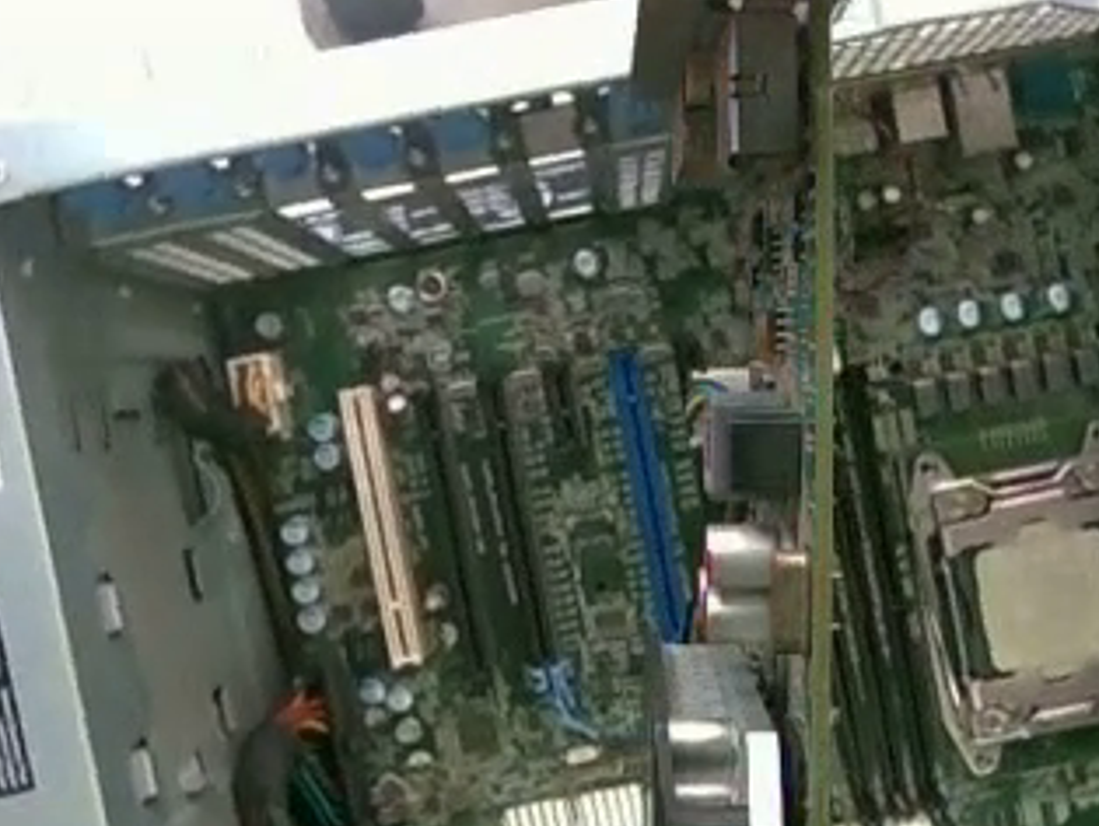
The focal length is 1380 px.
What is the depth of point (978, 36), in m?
0.37
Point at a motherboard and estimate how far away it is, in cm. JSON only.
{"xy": [1097, 754], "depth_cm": 43.7}
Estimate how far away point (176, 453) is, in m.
0.38
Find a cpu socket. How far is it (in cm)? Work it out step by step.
Position in the image: (1051, 628)
Edges: (1015, 472), (1070, 725)
Span in pixels = sqrt((1070 - 1015)**2 + (725 - 472)**2) = 259 px
Real span ~ 8.2 cm
Distance = focal length * real span / span in pixels = 1380 * 8.2 / 259 = 43.7 cm
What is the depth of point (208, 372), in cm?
41.2
